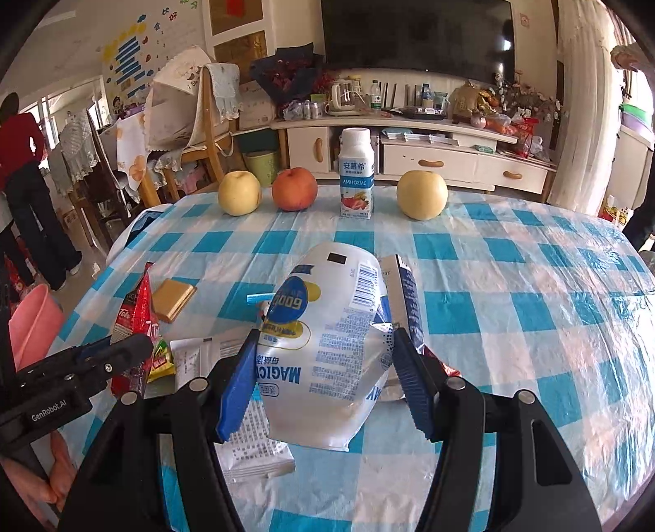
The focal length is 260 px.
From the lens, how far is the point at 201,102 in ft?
3.46

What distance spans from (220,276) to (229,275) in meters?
0.01

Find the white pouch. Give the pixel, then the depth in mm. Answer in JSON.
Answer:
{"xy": [333, 343], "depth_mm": 102}

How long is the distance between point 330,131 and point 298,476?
1.51 metres

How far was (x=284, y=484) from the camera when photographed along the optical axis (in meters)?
0.13

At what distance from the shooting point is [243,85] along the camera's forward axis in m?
1.33

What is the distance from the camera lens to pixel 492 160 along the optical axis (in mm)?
1163

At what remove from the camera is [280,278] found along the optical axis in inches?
11.98

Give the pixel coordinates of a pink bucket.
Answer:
(31, 323)

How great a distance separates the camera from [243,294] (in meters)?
0.29

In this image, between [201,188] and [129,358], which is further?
[201,188]

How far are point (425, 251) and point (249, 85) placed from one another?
65.91 inches

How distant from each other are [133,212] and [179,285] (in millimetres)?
1447

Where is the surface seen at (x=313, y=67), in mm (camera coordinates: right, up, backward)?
(-85, 1179, -1172)

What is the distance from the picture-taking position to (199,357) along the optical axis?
0.20 m

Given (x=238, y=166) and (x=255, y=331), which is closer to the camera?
(x=255, y=331)

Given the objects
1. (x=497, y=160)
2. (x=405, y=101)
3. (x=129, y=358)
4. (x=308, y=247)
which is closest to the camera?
(x=129, y=358)

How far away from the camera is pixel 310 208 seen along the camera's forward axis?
429mm

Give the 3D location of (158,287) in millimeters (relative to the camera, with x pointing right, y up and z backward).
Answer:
(-243, -30, -307)
